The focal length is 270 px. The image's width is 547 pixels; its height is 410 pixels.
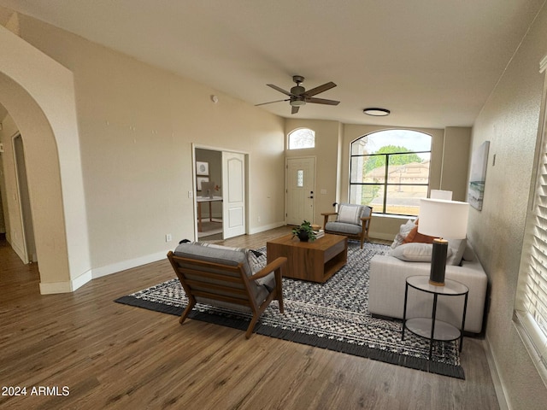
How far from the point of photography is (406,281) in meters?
2.29

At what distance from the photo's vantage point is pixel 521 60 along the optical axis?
6.59 ft

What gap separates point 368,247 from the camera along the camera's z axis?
5547 millimetres

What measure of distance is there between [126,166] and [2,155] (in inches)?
137

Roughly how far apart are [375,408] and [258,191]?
556 centimetres

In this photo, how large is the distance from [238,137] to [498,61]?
4.60m

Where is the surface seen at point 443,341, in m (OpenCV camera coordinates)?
(1.32, 1.06, 2.13)

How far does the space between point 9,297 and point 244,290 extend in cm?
290

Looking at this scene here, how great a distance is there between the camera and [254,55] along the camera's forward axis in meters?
3.32

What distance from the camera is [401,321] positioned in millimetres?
2621

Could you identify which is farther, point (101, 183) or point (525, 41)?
point (101, 183)

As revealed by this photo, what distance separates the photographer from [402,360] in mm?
2061

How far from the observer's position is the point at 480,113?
13.3 feet

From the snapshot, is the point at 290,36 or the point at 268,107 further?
the point at 268,107

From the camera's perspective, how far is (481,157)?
3.32 meters

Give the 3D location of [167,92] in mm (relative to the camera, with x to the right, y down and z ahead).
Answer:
(-1732, -1844, 4500)

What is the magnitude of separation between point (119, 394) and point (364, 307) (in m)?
2.27

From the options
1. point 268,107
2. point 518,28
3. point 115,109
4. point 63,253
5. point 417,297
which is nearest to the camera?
point 518,28

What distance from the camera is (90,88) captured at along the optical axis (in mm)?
3533

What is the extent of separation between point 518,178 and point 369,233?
16.3 ft

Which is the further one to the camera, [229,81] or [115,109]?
[229,81]

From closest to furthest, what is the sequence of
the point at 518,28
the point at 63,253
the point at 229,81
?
the point at 518,28, the point at 63,253, the point at 229,81

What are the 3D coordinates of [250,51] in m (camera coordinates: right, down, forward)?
(-0.26, -1.79, 3.21)
